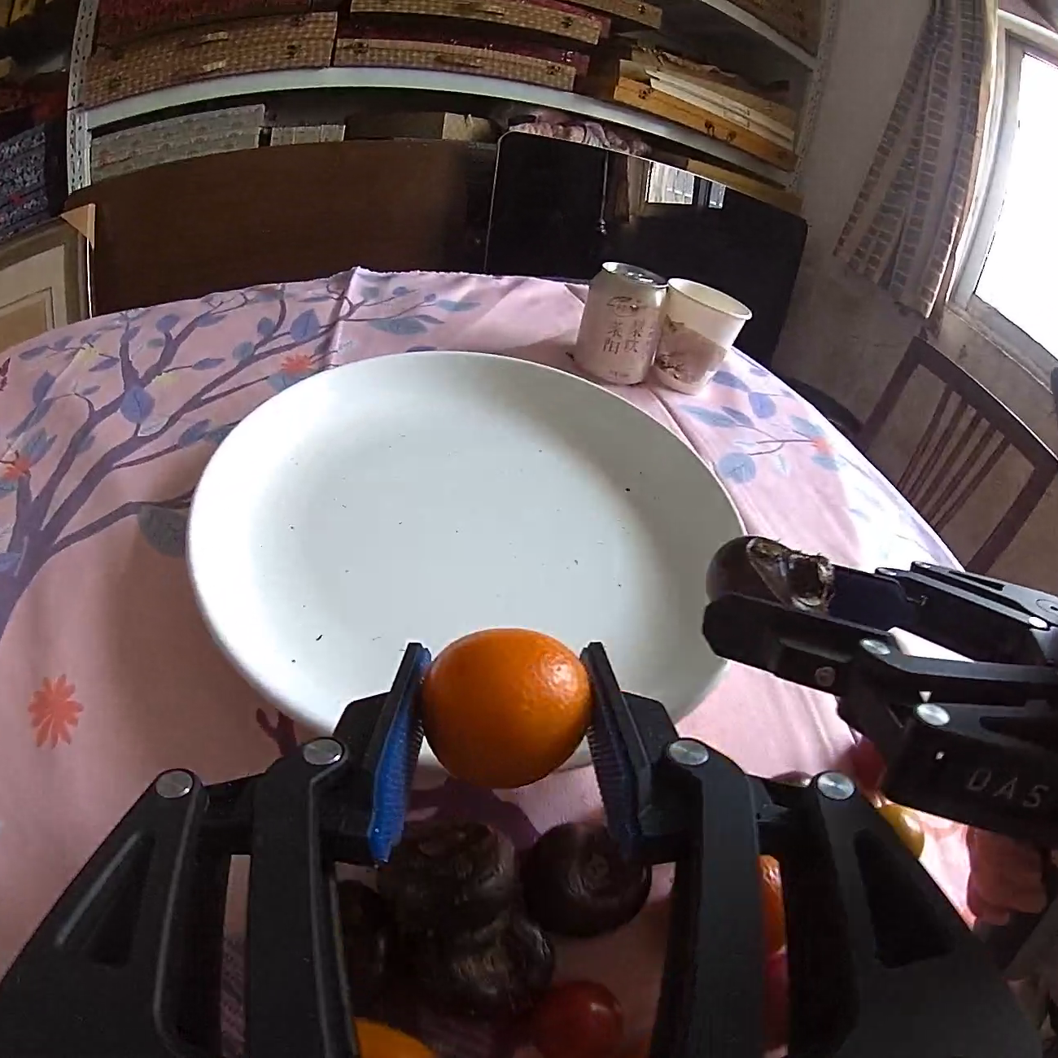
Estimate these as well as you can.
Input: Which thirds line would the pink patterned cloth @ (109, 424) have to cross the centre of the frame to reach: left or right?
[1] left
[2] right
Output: 2
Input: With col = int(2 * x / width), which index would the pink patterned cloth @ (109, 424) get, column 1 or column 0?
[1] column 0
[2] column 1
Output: 1
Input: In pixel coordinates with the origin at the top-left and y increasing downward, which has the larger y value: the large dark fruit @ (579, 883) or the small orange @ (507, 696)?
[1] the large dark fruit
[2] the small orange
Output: 1
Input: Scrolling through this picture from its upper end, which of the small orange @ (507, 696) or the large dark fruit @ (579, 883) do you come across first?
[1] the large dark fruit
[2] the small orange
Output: 2
